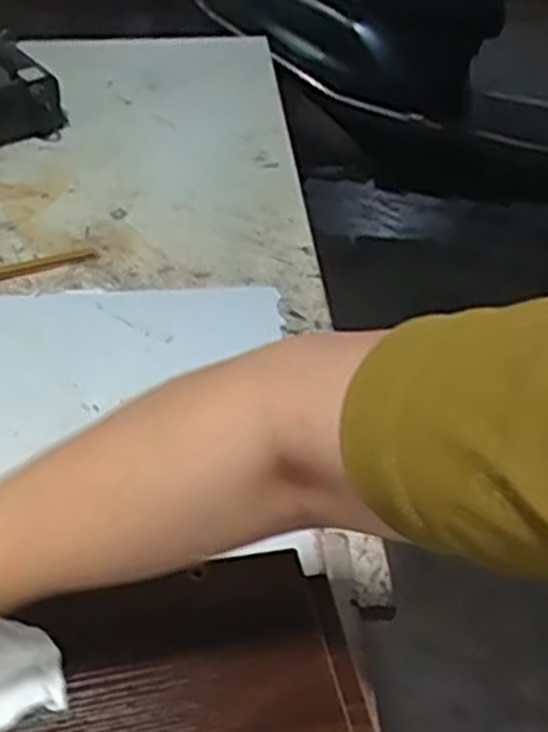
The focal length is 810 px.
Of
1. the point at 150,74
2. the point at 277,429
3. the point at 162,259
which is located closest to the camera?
the point at 277,429

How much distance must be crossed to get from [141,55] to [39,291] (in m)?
0.57

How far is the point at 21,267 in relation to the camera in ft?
2.74

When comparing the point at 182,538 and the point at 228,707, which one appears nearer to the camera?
the point at 182,538

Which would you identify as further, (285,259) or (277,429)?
(285,259)

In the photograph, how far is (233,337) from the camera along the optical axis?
0.75 m

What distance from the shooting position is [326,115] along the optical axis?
2370 mm

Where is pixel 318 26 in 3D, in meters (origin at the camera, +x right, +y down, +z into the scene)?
(0.109, -0.876, 2.194)

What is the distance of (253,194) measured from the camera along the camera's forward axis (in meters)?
0.98

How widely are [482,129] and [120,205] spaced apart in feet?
5.15

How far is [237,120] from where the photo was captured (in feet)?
3.67

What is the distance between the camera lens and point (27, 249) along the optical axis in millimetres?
868

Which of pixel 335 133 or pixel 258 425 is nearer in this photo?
pixel 258 425

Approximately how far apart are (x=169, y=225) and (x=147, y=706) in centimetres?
62.5

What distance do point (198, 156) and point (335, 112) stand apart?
1.38 metres

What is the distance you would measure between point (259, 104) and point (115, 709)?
0.94 meters

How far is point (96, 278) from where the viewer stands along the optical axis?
833 millimetres

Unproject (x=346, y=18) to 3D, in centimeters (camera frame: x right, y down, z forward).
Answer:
(18.7, -91.1, 223.9)

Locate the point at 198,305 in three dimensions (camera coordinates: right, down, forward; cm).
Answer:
(-7.3, -5.7, 77.4)

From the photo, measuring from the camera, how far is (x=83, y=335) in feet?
2.45

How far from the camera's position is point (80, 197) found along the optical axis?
3.164 feet

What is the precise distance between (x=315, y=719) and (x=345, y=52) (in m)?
2.18

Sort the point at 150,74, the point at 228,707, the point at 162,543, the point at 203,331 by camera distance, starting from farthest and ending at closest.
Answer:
the point at 150,74 → the point at 203,331 → the point at 228,707 → the point at 162,543
